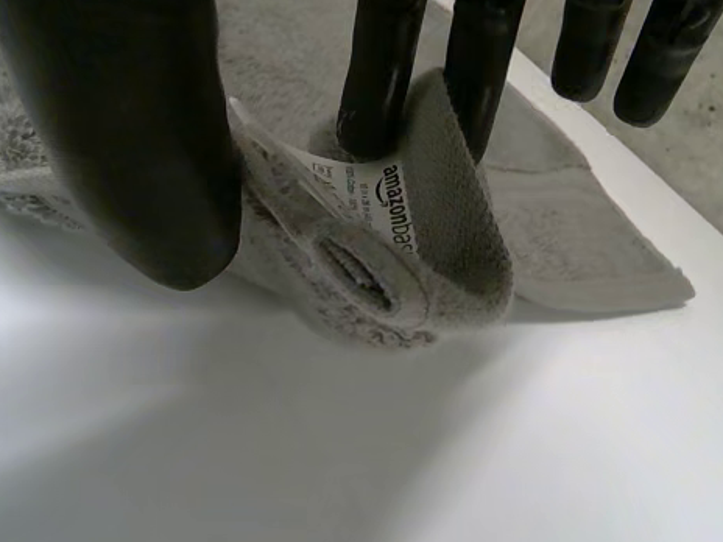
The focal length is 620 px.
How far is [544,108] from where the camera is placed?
0.557 meters

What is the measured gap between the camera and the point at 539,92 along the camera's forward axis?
587mm

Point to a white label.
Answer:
(377, 206)

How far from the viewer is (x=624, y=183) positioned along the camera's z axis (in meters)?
0.523

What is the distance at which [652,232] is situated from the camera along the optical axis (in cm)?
47.1
